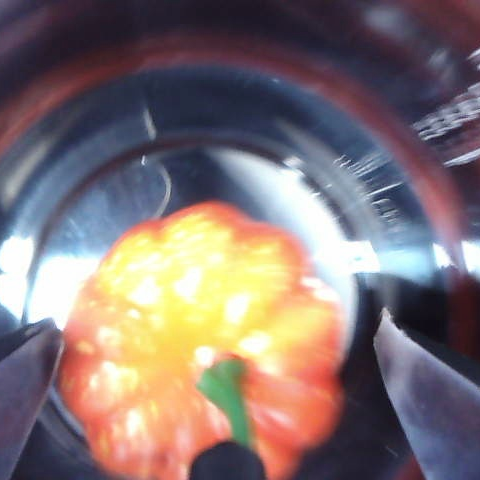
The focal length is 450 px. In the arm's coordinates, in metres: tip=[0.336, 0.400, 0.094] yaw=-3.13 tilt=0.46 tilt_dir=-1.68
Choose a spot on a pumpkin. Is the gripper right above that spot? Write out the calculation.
Pumpkin: pixel (202, 329)
Spot straight below the gripper: (219, 325)
Error right in the picture ≈ -0.006 m
Error up in the picture ≈ 0.002 m
Picture right, in the arm's axes = (cos(yaw), sin(yaw)) = (cos(-3.13), sin(-3.13)) = (-1.000, -0.012)
Picture up, in the arm's axes = (-sin(yaw), cos(yaw)) = (0.012, -1.000)
Move = error right · picture right + error up · picture up = -0.006 · (-1.000, -0.012) + 0.002 · (0.012, -1.000) = (0.006, -0.002) m
Goal = tip + move = (0.336, 0.400) + (0.006, -0.002) = (0.342, 0.398) m
Distance to move = √(0.006² + (-0.002)²) = 0.006 m
Lined up (within 0.02 m)? 0.006 < 0.02, so yes
